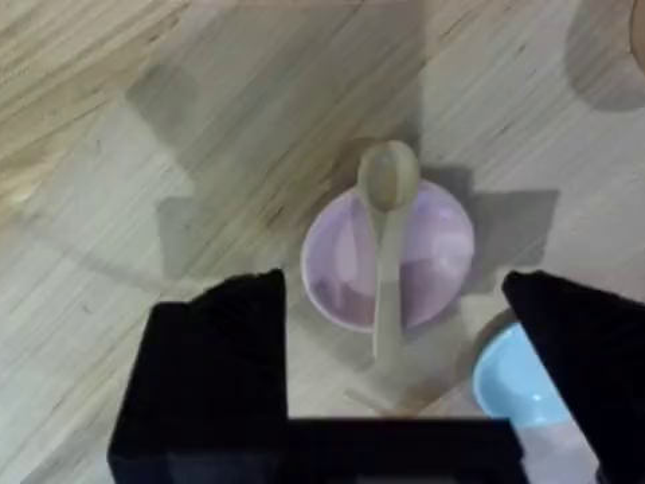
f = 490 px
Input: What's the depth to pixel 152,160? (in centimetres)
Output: About 20.0 cm.
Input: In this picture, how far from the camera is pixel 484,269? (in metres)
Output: Its depth is about 0.248 m.
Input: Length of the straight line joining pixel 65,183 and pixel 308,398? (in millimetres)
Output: Around 165 mm.
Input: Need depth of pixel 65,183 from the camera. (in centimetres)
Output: It's roughly 19.9 cm from the lens.
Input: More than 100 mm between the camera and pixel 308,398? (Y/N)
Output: Y
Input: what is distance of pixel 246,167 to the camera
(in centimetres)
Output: About 20.8 cm from the camera.
